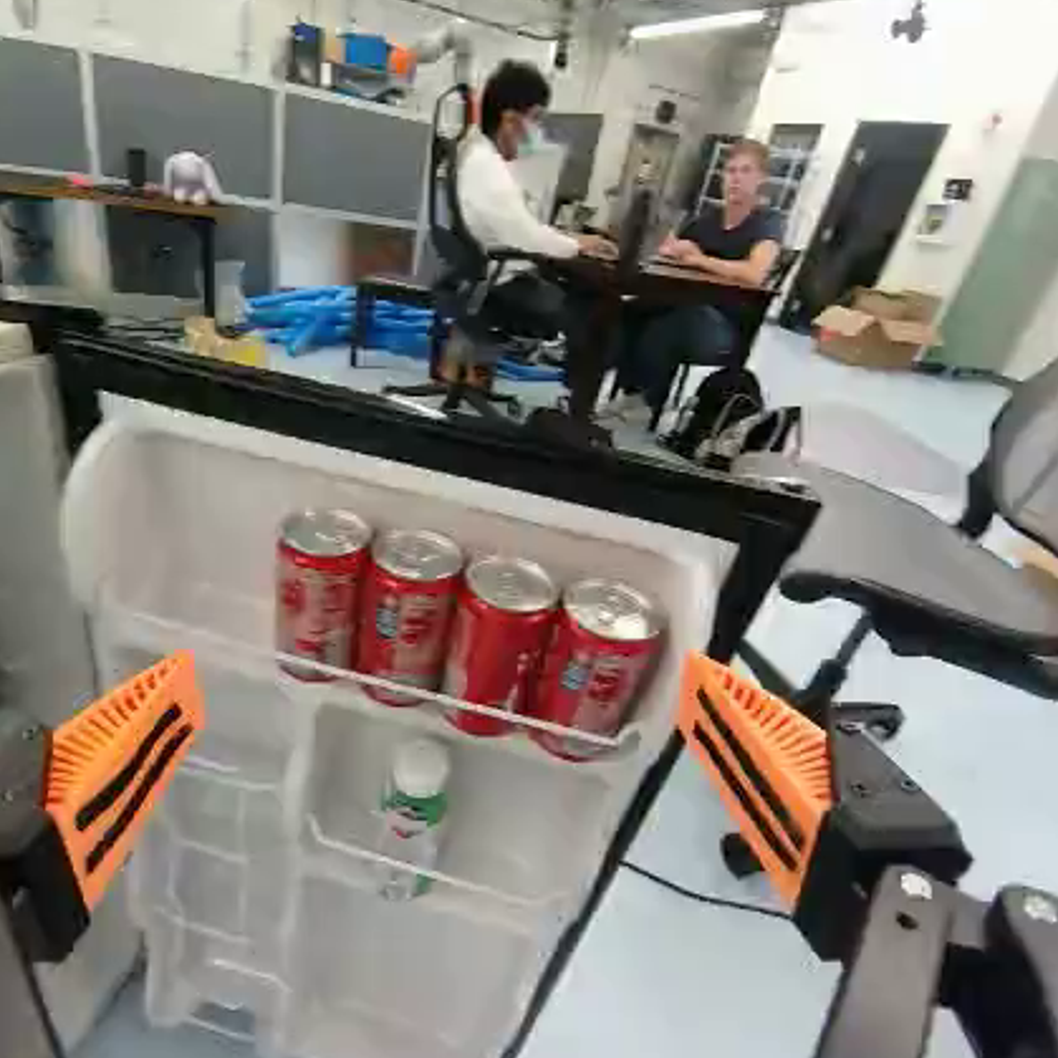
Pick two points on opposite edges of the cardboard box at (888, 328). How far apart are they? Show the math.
Physical size ≈ 105.4 cm
Edge pixels: (816, 328), (933, 328)
Apparent size = 933 - 816 = 117 px
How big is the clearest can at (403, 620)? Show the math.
Physical size ≈ 9.3 cm
Edge pixels: (392, 681), (421, 532)
Apparent size = sqrt((421 - 392)^2 + (681 - 532)^2) = 152 px
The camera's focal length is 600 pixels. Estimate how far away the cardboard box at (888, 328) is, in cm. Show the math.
Distance from the camera = focal length * physical size / apparent size = 600 * 105.4 / 117 = 540.5 cm
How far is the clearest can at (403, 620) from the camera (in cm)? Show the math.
Distance from the camera = focal length * physical size / apparent size = 600 * 9.3 / 152 = 36.7 cm
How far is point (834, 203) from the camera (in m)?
6.199
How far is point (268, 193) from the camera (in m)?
3.218
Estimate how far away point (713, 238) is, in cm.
272.0
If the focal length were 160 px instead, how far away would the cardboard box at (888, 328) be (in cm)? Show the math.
Distance from the camera = focal length * physical size / apparent size = 160 * 105.4 / 117 = 144.1 cm
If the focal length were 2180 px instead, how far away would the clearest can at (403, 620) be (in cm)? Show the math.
Distance from the camera = focal length * physical size / apparent size = 2180 * 9.3 / 152 = 133.4 cm
